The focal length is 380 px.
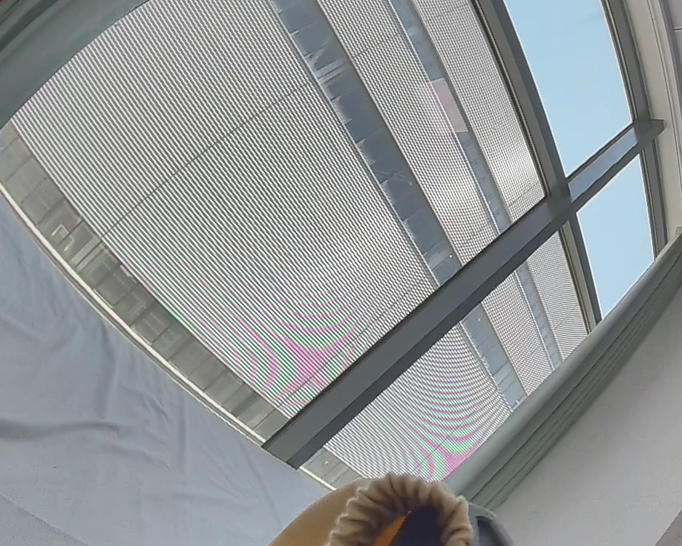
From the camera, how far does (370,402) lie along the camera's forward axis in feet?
4.603

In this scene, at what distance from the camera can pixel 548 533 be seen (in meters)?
1.460

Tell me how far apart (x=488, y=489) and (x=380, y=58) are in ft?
6.382

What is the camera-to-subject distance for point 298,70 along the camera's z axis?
1.157m

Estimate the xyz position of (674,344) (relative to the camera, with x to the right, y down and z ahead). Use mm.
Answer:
(2034, 416, 1764)

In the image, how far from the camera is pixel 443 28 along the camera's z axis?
4.211 ft

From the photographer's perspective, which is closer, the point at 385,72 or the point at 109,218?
the point at 109,218

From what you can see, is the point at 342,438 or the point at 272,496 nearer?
the point at 272,496

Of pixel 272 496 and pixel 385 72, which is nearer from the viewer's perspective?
pixel 272 496

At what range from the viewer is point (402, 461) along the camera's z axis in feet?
5.177

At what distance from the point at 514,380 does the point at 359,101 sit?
147.3 centimetres

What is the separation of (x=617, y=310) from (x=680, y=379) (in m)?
0.593

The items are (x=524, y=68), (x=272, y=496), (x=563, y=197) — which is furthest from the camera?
(x=563, y=197)

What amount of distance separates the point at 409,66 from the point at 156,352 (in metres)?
1.262

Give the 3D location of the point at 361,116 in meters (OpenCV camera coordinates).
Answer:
(0.051, -0.525, 1.263)

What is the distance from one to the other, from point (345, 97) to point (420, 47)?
354mm

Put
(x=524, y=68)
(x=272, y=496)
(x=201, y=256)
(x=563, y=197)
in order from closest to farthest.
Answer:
(x=272, y=496) < (x=201, y=256) < (x=524, y=68) < (x=563, y=197)

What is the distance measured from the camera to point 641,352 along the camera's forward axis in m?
1.883

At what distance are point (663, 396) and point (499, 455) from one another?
3.516 ft

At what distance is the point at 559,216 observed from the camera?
5.035ft

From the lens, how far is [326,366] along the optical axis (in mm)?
1451

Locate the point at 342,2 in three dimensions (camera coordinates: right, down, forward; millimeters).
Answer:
(-37, -880, 1144)

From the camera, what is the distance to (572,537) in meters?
1.370
